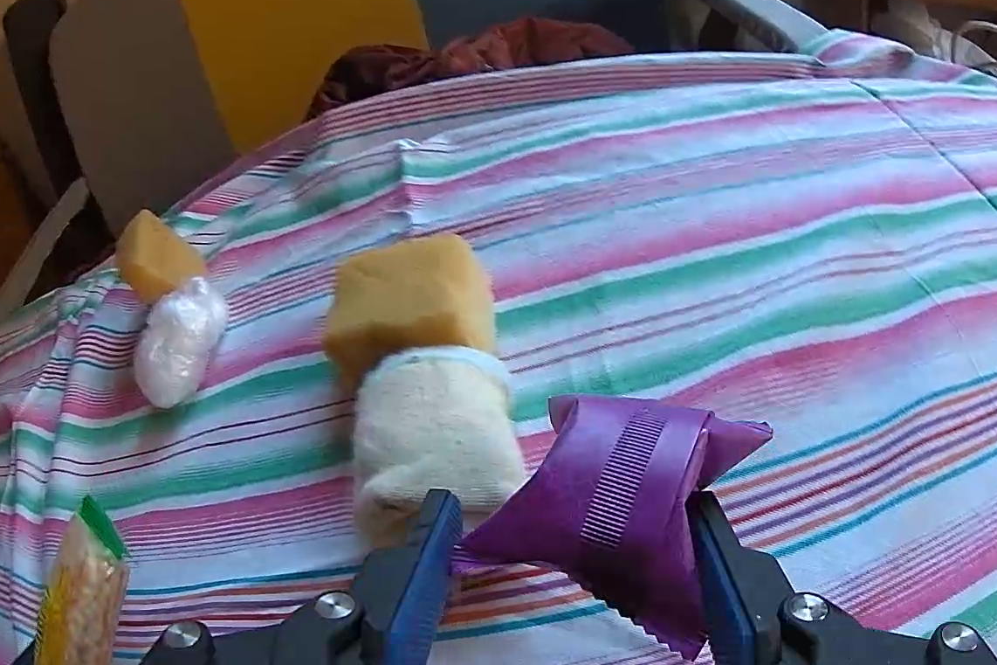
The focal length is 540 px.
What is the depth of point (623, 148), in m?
0.293
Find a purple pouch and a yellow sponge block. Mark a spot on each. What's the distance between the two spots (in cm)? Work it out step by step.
Purple pouch: at (599, 512), depth ~ 9.8 cm
Yellow sponge block: at (158, 259), depth ~ 23.7 cm
Gap across the image ~ 25.5 cm
Depth gap = 23.7 - 9.8 = 13.9 cm
Distance = sqrt(gap across the image**2 + depth gap**2) = sqrt(25.5**2 + 13.9**2) = 29.0 cm
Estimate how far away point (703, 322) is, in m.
0.210
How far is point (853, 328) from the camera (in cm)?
19.7
